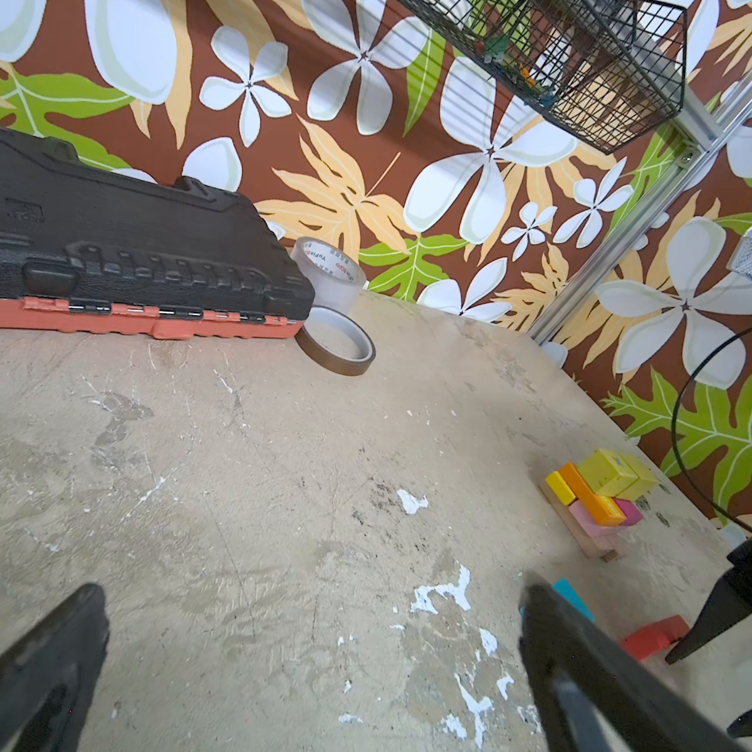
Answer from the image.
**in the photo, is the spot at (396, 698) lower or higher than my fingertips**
lower

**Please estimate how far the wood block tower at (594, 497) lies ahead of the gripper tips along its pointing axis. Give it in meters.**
0.233

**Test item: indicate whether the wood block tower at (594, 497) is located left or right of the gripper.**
right

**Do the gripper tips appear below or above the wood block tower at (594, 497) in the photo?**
below

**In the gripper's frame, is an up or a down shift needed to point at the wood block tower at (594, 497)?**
down

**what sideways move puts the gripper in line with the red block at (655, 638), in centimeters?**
right 27.3

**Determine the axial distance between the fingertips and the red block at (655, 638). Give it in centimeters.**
14.4

